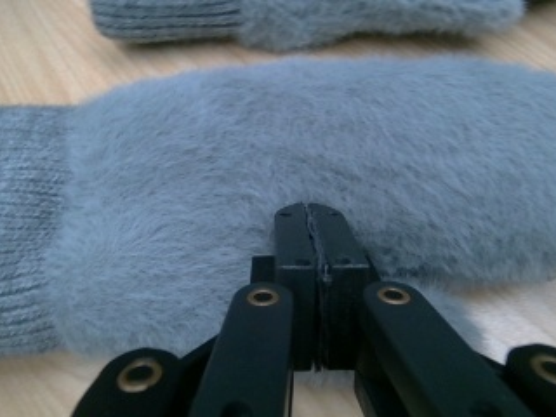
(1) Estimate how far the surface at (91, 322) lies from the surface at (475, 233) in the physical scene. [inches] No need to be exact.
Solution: 4 inches.
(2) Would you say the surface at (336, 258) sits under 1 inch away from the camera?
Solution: No.
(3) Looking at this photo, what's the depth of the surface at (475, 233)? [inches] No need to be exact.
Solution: 4 inches.
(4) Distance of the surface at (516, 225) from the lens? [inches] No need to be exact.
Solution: 4 inches.
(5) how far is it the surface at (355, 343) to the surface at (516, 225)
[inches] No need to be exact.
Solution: 2 inches.
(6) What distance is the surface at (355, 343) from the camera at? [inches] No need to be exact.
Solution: 3 inches.
